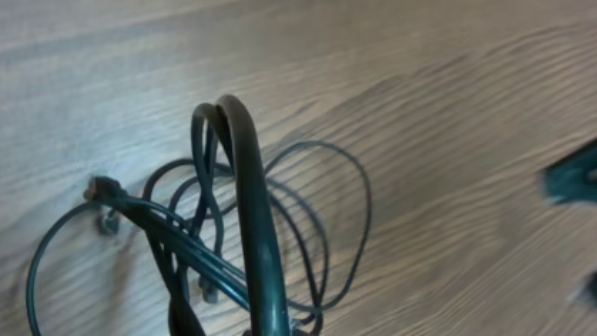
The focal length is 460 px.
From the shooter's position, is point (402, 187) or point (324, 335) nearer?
point (324, 335)

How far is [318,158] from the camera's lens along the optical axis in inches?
15.13

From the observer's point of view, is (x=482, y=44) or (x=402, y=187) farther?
(x=482, y=44)

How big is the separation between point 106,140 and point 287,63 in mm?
158

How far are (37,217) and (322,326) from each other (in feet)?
0.719

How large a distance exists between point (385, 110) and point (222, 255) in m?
0.199

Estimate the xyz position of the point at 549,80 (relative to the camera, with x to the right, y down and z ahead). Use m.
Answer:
(0.285, -0.099, 0.541)

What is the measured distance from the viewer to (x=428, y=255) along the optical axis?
1.371ft

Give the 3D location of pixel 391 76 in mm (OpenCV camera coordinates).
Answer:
(85, -84, 435)

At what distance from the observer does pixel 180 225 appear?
1.048ft

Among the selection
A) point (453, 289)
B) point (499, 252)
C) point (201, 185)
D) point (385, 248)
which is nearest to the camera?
point (201, 185)

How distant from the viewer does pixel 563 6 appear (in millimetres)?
579

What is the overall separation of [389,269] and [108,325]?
0.227 m

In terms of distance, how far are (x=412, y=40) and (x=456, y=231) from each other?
18.7 cm

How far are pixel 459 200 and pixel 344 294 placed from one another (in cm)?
15.6

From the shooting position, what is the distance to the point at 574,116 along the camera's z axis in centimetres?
55.1

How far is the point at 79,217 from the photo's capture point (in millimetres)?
295

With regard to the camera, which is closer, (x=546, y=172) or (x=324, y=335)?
(x=546, y=172)

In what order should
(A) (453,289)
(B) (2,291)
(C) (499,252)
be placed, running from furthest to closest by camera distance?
(C) (499,252), (A) (453,289), (B) (2,291)

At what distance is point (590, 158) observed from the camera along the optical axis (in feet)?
0.743

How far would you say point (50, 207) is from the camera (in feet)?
0.947

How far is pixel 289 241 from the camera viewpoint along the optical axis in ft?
1.179

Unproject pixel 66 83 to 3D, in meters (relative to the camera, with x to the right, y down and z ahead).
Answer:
(-0.156, -0.057, 0.307)
